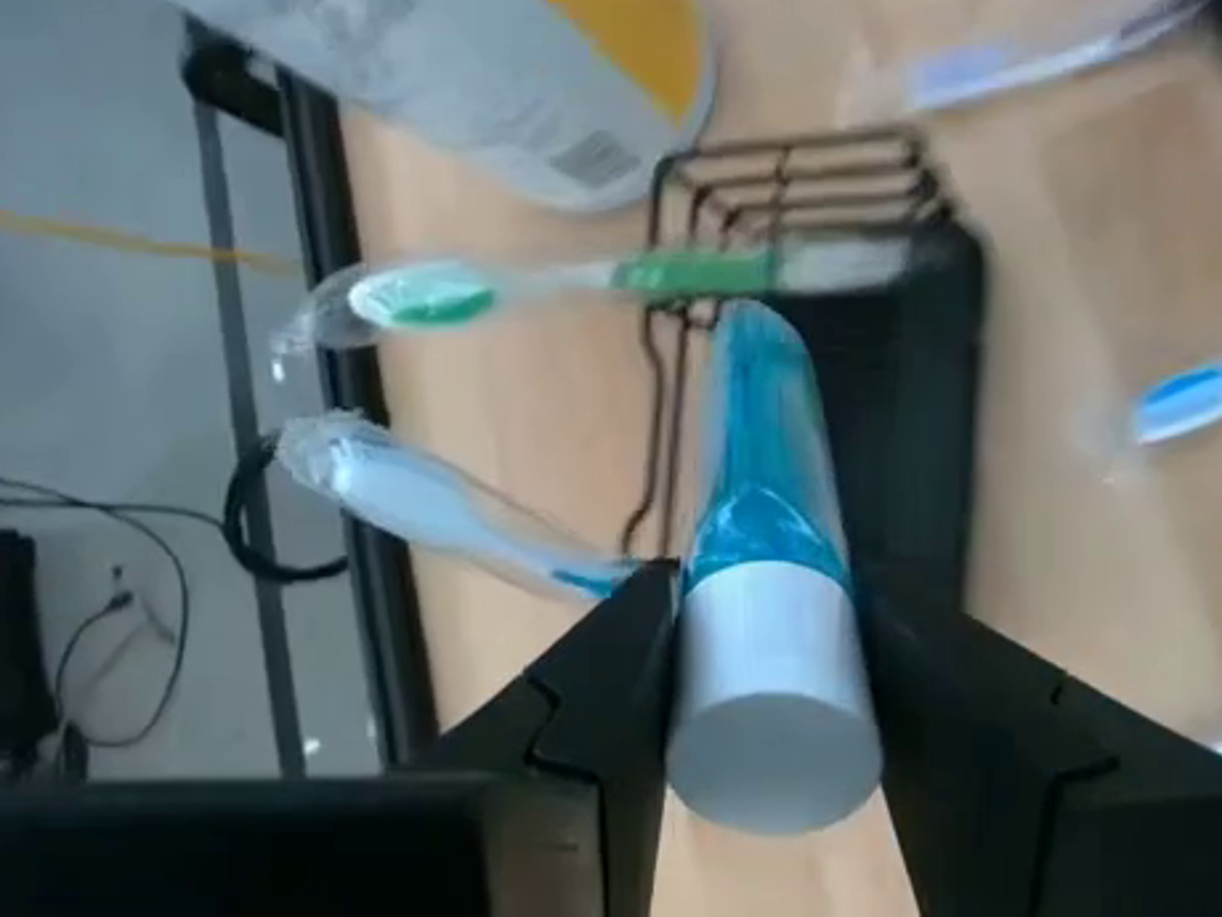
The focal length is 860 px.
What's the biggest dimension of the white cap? 29 mm
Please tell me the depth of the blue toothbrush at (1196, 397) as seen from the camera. 249 mm
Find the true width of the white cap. 19 mm
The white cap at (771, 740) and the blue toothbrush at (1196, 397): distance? 220 mm
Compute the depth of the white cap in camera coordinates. 86 mm
